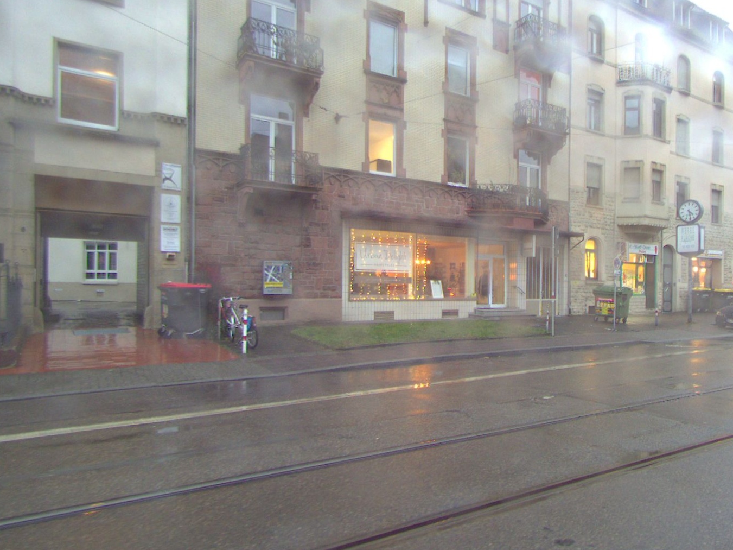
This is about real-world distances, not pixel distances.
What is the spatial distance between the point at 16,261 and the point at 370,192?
1033 cm

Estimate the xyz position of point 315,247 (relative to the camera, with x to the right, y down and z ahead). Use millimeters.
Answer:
(-1657, -875, 18136)

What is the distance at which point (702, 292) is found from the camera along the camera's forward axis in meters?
28.0

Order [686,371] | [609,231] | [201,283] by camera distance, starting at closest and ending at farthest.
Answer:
[686,371]
[201,283]
[609,231]

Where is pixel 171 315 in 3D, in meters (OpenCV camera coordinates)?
(-4.64, 0.93, 13.44)

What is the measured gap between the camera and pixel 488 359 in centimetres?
1063

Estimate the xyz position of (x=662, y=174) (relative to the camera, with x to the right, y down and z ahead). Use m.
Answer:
(15.09, -4.92, 25.88)

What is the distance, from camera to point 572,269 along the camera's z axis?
24175 millimetres

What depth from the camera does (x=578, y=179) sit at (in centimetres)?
2444

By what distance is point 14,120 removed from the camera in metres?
14.1

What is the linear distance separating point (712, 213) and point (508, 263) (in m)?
17.5

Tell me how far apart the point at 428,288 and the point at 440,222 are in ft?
8.21

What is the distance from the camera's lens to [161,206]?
51.6ft

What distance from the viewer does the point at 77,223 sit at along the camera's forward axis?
70.3ft

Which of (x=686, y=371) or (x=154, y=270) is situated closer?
(x=686, y=371)

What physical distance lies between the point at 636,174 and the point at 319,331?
64.5ft

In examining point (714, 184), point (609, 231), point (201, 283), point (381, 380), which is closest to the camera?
point (201, 283)

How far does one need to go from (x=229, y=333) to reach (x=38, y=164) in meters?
7.23

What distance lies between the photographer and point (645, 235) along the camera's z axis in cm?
2694

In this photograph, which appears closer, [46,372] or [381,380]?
[46,372]

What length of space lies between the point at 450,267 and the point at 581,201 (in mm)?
7008

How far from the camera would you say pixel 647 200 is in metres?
25.3
